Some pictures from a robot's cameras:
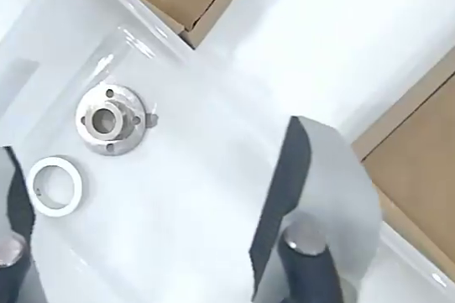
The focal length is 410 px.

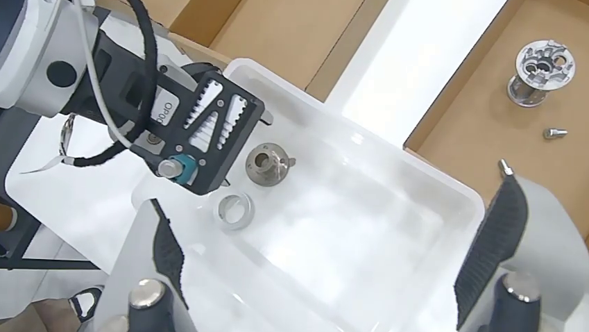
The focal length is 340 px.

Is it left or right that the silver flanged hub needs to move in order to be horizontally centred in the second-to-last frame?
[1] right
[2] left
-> 1
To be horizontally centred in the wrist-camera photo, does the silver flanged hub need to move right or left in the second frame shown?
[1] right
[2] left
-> 2
